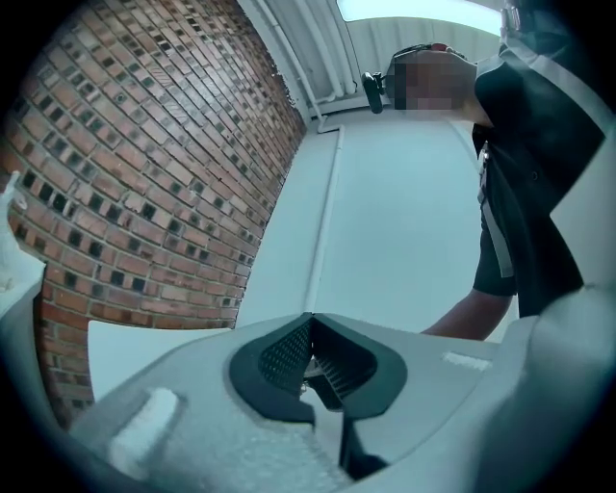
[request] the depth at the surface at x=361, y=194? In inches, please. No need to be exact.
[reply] About 29 inches
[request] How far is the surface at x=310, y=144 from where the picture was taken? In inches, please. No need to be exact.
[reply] About 43 inches
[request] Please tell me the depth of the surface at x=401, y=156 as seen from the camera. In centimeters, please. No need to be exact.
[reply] About 73 centimeters
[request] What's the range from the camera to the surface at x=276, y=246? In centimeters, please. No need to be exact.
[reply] About 79 centimeters
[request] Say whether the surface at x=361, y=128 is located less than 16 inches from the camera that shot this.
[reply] No
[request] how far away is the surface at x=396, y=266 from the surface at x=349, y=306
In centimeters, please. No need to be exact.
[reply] About 25 centimeters
